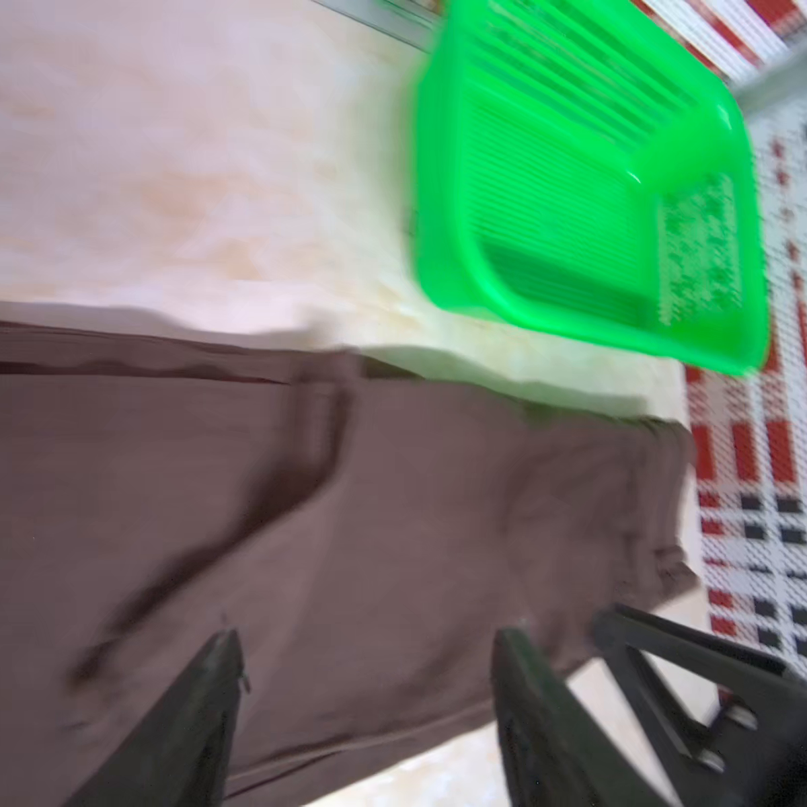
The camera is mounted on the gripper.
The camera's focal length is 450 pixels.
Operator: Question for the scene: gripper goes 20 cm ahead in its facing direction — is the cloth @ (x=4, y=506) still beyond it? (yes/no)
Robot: No.
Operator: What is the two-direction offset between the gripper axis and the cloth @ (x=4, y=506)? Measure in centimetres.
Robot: left by 16.3, down by 4.5
